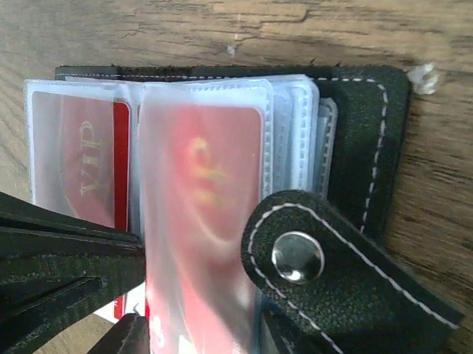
[request] If this photo were rotated a quarter turn clockwise, which part would the black card holder at <371, 95> end up in, top or bottom?
A: top
B: bottom
[reply] B
[request] If someone blew on the black card holder at <371, 95> from the side facing the middle of the photo, which way would it drift in the image, right or left?
A: left
B: right
[reply] B
